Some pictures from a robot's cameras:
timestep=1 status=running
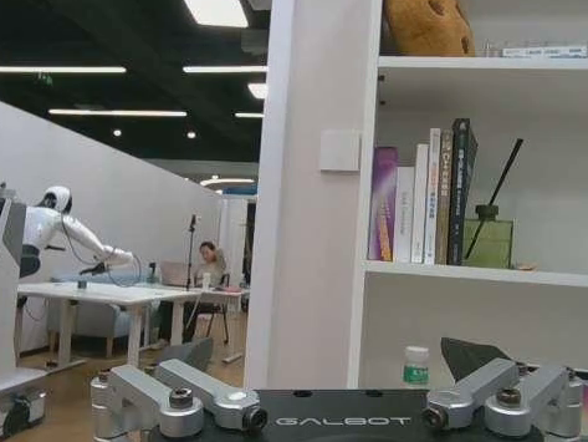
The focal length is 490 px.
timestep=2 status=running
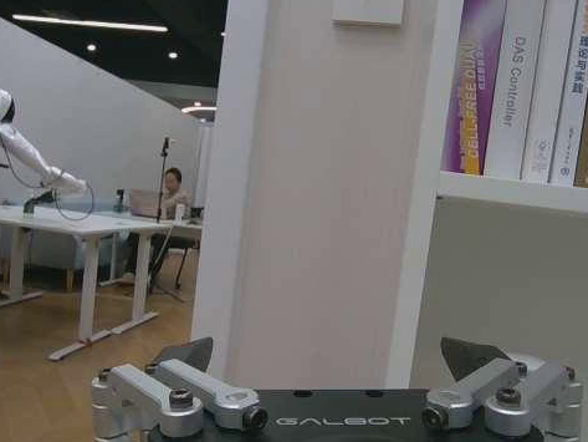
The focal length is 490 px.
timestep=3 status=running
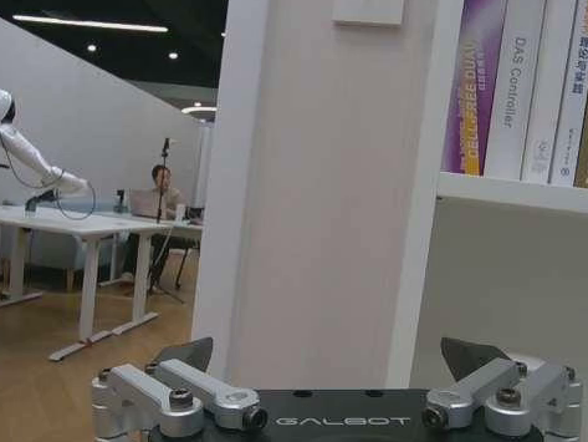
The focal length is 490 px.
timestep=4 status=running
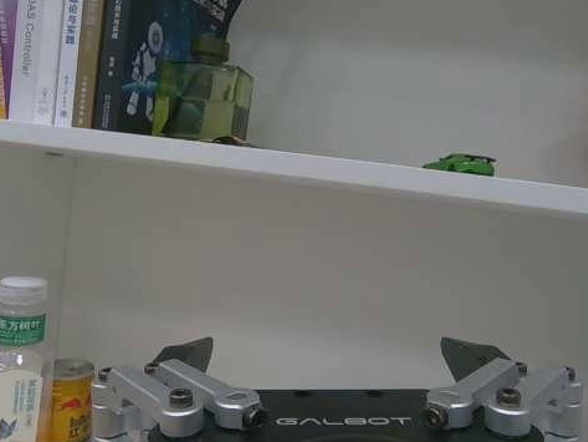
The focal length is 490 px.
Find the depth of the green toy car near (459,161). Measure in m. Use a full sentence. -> Looking through the camera, the green toy car near (459,161) is about 0.42 m away.
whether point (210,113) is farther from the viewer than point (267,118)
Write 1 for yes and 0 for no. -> 0
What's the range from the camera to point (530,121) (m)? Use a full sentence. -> Measured from the camera, point (530,121) is 0.57 m away.
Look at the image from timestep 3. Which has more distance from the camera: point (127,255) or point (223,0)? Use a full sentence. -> Between point (223,0) and point (127,255), the one lying at greater depth is point (223,0).
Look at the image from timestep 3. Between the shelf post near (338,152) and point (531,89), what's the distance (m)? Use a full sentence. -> The estimated distance from point (531,89) to the shelf post near (338,152) is 0.26 m.
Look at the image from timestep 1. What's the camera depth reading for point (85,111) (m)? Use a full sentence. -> Measured from the camera, point (85,111) is 7.16 m away.
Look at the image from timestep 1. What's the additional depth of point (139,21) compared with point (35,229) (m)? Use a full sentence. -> The depth of point (139,21) exceeds that of point (35,229) by 2.75 m.
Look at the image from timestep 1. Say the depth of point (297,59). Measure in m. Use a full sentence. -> The distance from the camera to point (297,59) comes out to 1.13 m.
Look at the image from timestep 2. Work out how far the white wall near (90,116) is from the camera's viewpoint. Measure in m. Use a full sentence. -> Seen from the camera, the white wall near (90,116) lies at a depth of 4.99 m.
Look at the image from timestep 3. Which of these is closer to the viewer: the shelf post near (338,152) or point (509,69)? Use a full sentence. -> Between the shelf post near (338,152) and point (509,69), the one that comes first in depth is point (509,69).
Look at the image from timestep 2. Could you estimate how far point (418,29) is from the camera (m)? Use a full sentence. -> Judging by eye, point (418,29) is 0.61 m from the camera.
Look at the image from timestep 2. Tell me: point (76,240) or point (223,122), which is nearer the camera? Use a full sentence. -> Weighing point (76,240) against point (223,122) for camera distance, the nearer is point (223,122).
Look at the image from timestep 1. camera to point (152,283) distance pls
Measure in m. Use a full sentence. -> Point (152,283) lies at roughly 4.71 m from the camera.
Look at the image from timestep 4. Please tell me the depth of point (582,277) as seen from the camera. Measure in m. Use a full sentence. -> Point (582,277) has a depth from the camera of 0.57 m.
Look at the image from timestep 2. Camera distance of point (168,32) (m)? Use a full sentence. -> From where the picture was taken, point (168,32) is about 6.23 m away.
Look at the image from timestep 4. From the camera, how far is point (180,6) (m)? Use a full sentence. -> Relative to the camera, point (180,6) sits at a depth of 0.53 m.
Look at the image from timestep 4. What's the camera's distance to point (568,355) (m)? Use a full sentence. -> From where the picture was taken, point (568,355) is about 0.57 m away.
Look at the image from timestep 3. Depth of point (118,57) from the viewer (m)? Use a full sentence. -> Along the camera's viewing axis, point (118,57) is 6.36 m out.
